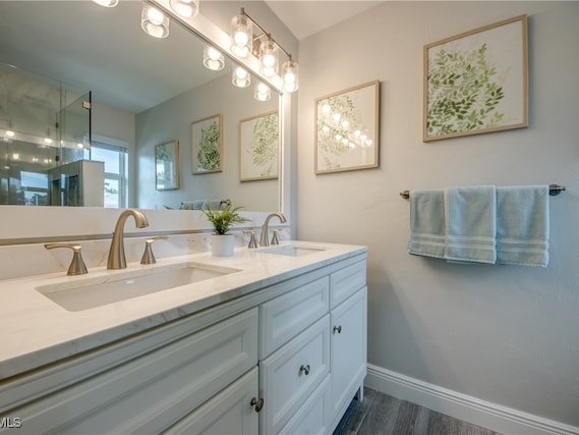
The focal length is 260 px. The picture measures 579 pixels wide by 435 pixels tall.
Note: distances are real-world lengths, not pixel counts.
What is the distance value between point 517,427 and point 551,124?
1321 mm

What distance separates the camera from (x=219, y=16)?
4.06ft

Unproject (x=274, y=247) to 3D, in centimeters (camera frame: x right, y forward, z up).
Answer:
(-9, 143, -16)

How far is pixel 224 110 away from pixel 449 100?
1125 mm

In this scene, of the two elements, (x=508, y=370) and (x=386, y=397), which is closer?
(x=508, y=370)

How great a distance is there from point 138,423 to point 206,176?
3.19 ft

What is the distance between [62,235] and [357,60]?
5.58 feet

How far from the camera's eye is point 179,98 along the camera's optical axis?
3.56 feet

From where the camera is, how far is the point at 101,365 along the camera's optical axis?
367mm

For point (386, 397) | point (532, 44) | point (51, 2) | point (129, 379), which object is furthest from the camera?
point (386, 397)

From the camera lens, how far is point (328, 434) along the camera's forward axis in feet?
3.42

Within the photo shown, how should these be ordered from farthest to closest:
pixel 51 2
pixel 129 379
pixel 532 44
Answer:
pixel 532 44 → pixel 51 2 → pixel 129 379

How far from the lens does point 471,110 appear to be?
129 cm

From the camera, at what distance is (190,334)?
50cm

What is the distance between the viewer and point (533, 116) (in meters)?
1.18

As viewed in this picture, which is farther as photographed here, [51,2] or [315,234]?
[315,234]

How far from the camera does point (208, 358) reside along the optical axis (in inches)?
21.1

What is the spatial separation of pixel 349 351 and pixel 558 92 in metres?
1.41

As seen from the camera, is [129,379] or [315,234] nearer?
[129,379]

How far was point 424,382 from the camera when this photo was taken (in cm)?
141

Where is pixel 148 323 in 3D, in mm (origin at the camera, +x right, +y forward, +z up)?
(-236, 422, -176)

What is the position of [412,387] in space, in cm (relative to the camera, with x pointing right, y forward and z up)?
(65, 143, -91)

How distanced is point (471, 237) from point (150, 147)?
4.66ft
